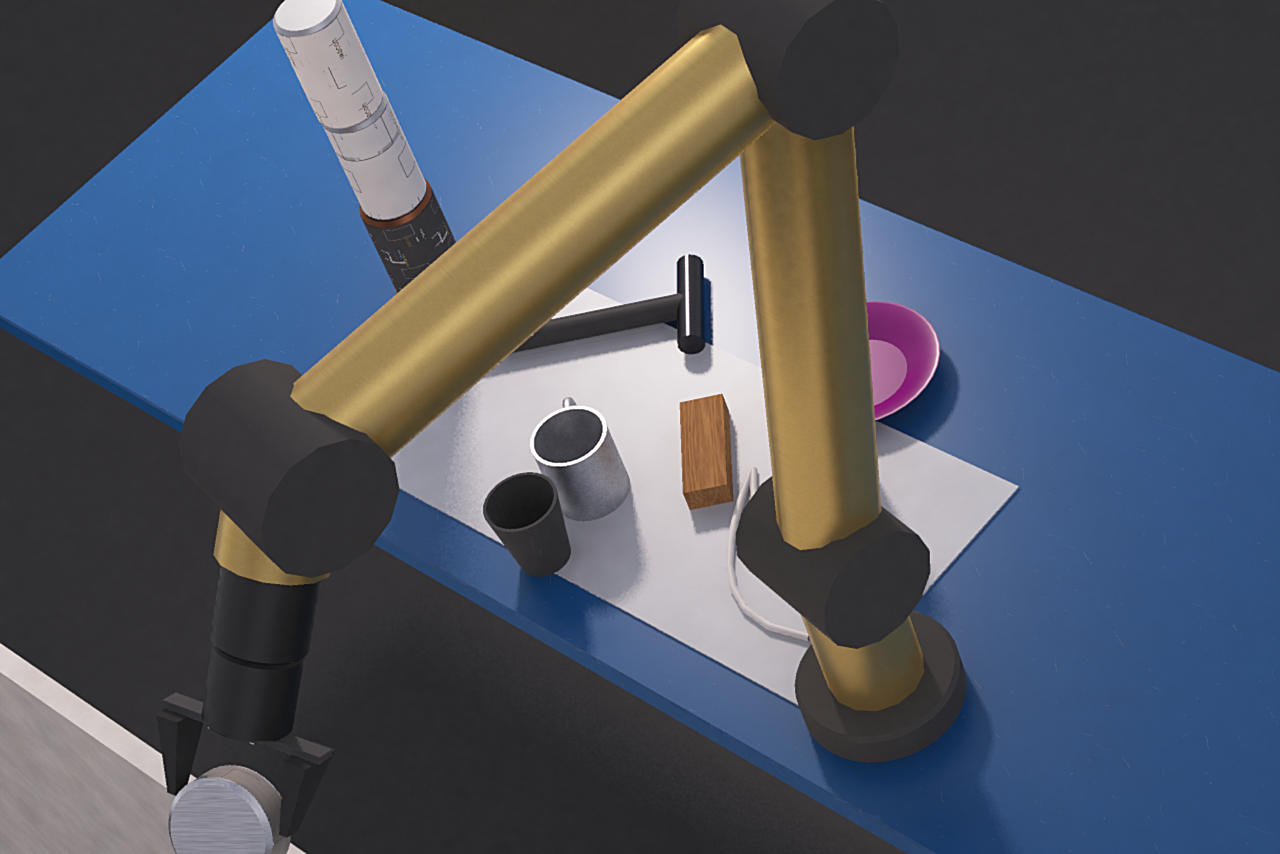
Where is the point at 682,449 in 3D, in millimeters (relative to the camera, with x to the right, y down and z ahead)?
(39, 21, 2809)

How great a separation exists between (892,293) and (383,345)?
92.3 cm

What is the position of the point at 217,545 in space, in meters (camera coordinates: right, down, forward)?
(-0.291, 0.081, 2.118)

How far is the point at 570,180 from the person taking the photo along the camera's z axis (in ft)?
6.874

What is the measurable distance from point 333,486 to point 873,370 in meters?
0.883

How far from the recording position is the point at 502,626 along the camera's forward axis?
3916mm

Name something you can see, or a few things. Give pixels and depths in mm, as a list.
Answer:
- mug (581,461): 2760 mm
- cup (529,522): 2802 mm

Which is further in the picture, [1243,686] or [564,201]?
[1243,686]

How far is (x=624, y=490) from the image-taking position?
2817 millimetres

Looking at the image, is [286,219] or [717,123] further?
[286,219]

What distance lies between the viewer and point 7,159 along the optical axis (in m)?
4.878

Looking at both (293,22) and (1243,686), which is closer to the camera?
(1243,686)

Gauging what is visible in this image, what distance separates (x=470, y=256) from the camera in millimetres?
2094

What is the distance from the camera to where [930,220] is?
419.5cm

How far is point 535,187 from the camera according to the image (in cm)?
210.5

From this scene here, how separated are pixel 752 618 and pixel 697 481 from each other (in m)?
0.160

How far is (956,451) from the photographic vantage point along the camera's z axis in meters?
2.750

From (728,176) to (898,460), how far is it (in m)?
0.452
